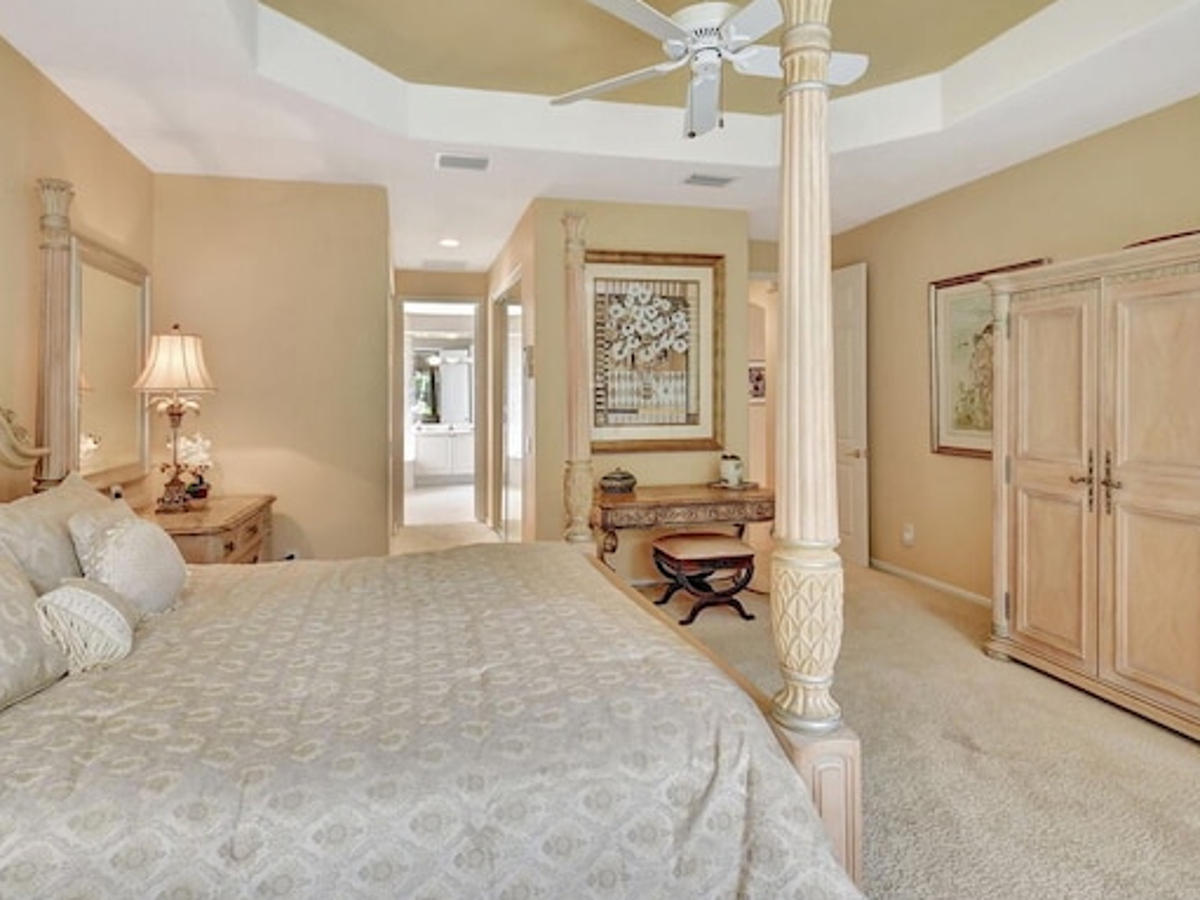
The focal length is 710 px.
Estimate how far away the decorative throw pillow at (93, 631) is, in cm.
160.7
